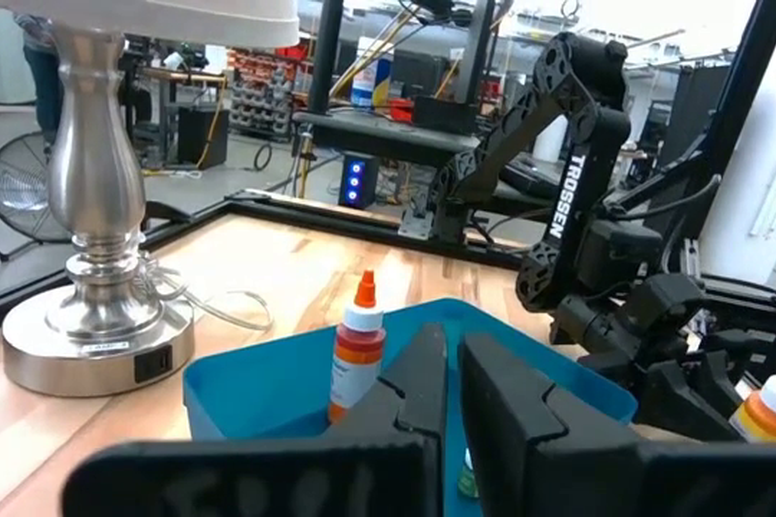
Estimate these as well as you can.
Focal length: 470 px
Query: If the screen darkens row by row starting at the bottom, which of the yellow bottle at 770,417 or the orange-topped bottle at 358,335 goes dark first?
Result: the yellow bottle
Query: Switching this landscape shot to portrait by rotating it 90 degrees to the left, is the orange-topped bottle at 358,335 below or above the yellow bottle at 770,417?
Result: below
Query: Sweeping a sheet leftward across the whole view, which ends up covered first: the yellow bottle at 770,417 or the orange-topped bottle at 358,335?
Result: the yellow bottle
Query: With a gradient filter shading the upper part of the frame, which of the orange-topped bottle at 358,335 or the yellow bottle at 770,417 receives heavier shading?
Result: the orange-topped bottle
